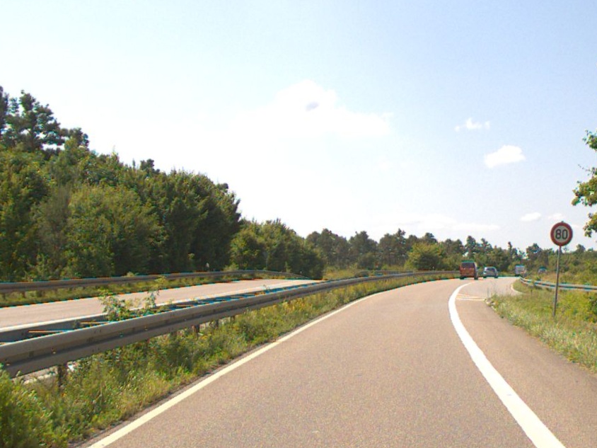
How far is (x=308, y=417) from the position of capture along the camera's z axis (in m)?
11.5

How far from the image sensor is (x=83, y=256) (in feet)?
213

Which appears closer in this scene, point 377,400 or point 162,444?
point 162,444

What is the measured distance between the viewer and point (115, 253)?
69.9 m

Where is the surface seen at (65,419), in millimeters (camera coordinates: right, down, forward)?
(-1976, 1586, 9901)

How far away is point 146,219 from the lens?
76203 millimetres

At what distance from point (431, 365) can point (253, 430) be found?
740cm

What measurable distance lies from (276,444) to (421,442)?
1.25 metres

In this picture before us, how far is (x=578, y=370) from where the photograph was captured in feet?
54.9

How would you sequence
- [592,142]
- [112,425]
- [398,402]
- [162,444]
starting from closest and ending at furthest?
1. [162,444]
2. [112,425]
3. [398,402]
4. [592,142]

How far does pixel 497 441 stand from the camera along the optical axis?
388 inches

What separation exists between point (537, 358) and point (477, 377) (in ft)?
12.3

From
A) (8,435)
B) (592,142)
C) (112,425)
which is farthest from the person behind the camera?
(592,142)

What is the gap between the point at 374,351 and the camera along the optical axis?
788 inches

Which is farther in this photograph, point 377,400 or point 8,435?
point 377,400

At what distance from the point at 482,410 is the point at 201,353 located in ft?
19.6

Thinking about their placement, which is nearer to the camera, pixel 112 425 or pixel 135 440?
pixel 135 440

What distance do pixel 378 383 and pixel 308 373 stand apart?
4.74 ft

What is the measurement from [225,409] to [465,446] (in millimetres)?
3273

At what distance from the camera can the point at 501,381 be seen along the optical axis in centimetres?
1501

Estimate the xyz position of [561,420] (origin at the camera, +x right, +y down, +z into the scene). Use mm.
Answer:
(2640, 1877, 11253)

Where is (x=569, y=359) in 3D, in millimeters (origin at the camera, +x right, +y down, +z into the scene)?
(4555, 2162, 18886)

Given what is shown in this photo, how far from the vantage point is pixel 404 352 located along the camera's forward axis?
64.1 ft
